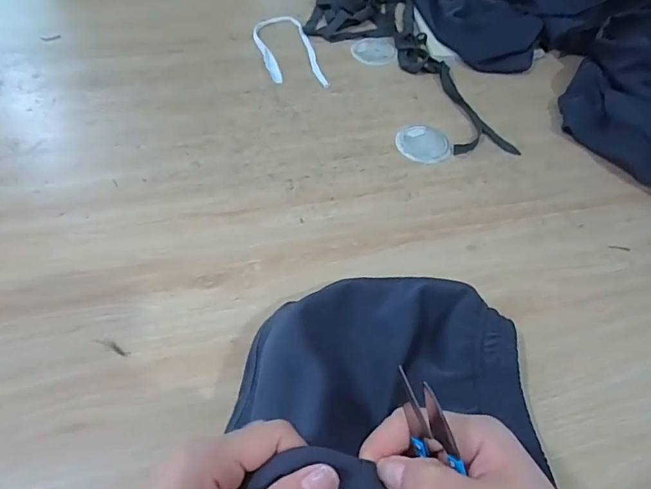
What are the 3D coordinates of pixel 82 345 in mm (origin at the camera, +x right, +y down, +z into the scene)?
(-207, 86, 392)

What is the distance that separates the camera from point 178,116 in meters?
0.566

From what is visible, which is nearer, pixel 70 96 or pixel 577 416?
pixel 577 416

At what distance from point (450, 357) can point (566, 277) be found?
0.585ft

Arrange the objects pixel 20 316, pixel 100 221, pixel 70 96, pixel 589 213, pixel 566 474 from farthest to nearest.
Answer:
1. pixel 70 96
2. pixel 589 213
3. pixel 100 221
4. pixel 20 316
5. pixel 566 474

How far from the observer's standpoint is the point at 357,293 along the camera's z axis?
0.393 m

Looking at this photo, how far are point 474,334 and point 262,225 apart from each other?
23.1 cm

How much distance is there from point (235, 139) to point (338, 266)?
211 millimetres

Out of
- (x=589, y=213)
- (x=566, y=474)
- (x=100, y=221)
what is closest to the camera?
(x=566, y=474)

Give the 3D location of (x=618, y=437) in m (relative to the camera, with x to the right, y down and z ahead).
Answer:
(0.238, 0.157, 0.375)

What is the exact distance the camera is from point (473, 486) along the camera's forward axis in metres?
0.199

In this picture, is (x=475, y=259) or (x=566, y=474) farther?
(x=475, y=259)

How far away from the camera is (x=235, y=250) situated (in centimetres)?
45.8

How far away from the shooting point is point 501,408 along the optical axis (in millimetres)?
361

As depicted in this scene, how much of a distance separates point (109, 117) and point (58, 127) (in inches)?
2.28

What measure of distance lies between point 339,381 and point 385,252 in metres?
0.182

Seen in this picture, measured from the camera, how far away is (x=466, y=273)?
0.461 m

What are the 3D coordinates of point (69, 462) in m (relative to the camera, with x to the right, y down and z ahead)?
(-0.189, 0.161, 0.341)

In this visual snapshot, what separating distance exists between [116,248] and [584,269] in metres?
0.474

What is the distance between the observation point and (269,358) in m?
0.331

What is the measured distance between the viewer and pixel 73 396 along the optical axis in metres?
0.368

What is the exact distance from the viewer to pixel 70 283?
1.398 ft

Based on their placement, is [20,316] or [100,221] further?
[100,221]
